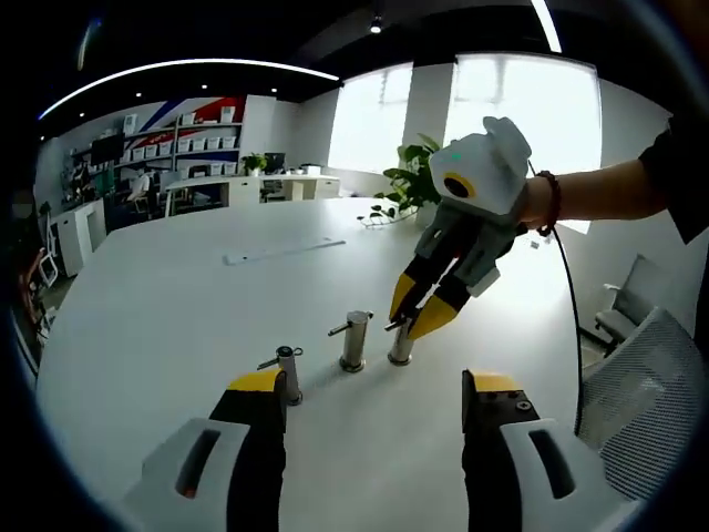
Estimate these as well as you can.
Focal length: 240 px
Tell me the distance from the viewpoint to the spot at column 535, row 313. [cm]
About 37.4 centimetres

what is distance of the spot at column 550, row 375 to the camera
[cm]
About 22.2 centimetres

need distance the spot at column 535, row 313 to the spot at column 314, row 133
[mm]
About 5295 millimetres

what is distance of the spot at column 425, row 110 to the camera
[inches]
About 95.5 inches

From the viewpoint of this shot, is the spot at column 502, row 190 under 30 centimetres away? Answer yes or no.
Yes

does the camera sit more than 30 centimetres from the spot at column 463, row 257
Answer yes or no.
No

